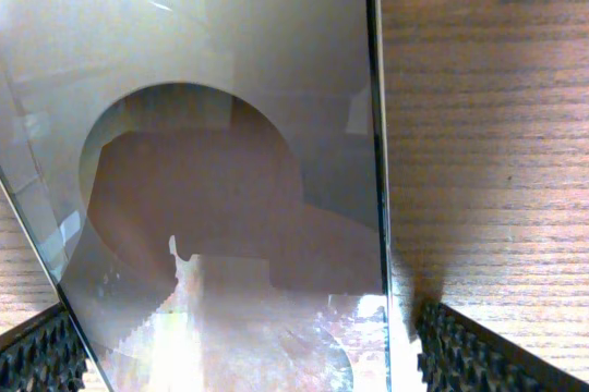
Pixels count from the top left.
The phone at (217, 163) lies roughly 5 cm from the fingertips.
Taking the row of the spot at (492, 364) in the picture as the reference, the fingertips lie above it.
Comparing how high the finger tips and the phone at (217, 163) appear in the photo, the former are lower.
